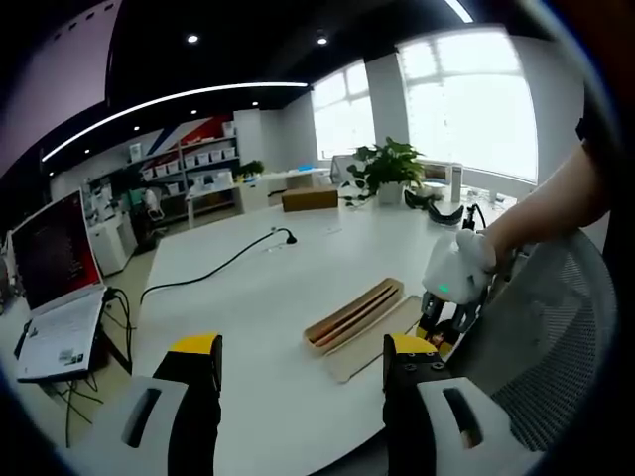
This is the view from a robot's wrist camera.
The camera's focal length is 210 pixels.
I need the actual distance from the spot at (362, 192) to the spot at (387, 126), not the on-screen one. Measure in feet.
8.0 feet
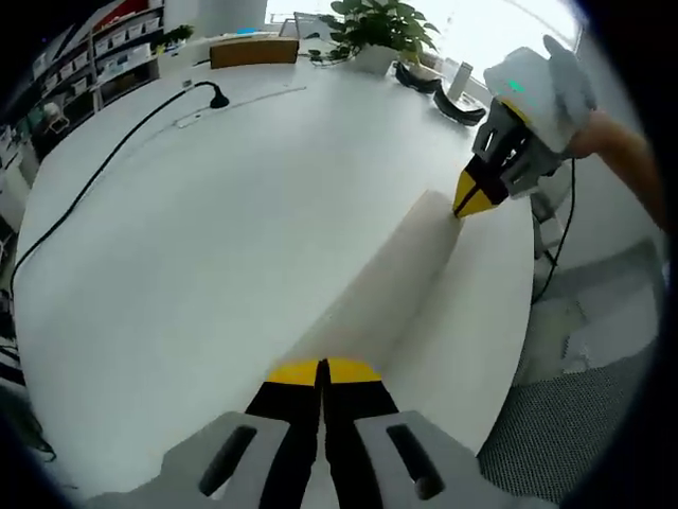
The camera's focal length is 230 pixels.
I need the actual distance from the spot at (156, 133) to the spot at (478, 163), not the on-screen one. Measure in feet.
1.5 feet
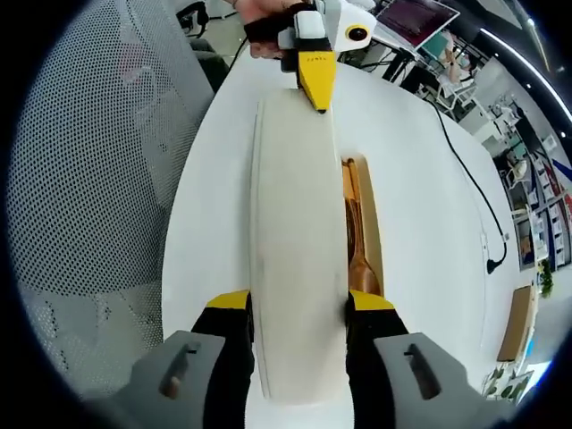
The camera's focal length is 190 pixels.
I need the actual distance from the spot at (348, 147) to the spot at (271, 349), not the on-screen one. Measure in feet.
0.8 feet
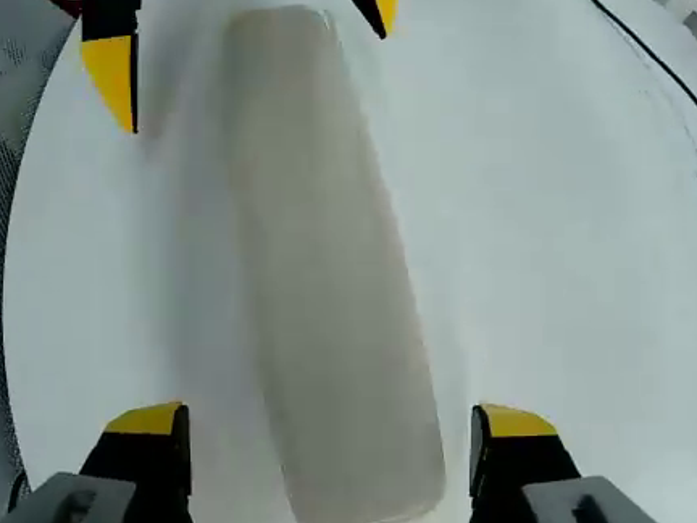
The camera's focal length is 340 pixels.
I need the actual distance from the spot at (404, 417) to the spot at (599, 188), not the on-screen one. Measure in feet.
0.6 feet
